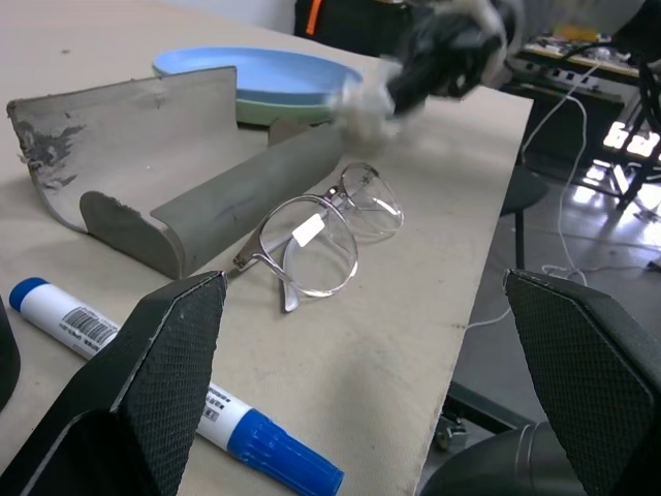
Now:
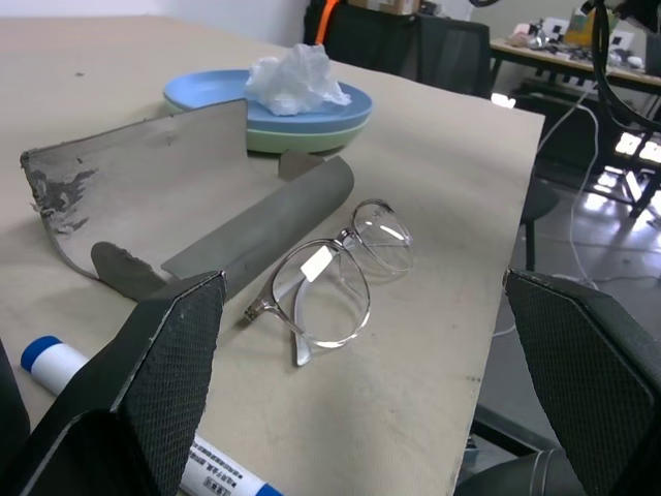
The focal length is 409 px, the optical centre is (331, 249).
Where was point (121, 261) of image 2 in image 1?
[110, 210]
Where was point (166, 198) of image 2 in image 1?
[155, 161]
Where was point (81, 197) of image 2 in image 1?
[69, 153]
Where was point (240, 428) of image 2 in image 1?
[228, 365]
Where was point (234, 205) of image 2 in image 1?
[224, 170]
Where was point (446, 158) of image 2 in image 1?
[435, 134]
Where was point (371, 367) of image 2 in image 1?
[358, 314]
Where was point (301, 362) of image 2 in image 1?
[289, 308]
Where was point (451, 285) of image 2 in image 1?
[438, 245]
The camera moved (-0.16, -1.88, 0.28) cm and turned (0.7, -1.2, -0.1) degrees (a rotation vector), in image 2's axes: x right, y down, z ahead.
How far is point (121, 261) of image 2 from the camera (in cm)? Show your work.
Match in image 1: (110, 210)
Lens distortion: small
With the camera's turn undone = (110, 210) rotated by (-0.7, 1.2, 0.1) degrees = (121, 215)
Disparity in y = 215 - 261 = -46 px
Pixels from centre = 215 - 249 = -34 px
Depth = (focal length × move down - pixels from centre × move ahead) / disparity = (409 × (-1.88) - (-34) × 0.28) / (-46) = (-768.92 - (-9.52)) / (-46) = -759.4 / (-46) = 16.5 cm
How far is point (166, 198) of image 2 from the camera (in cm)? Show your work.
Match in image 1: (155, 161)
Lens distortion: small
With the camera's turn undone = (155, 161) rotated by (-0.7, 1.2, 0.1) degrees = (166, 167)
Disparity in y = 167 - 198 = -31 px
Pixels from centre = 167 - 249 = -82 px
Depth = (focal length × move down - pixels from centre × move ahead) / disparity = (409 × (-1.88) - (-82) × 0.28) / (-31) = (-768.92 - (-22.96)) / (-31) = -745.96 / (-31) = 24.1 cm
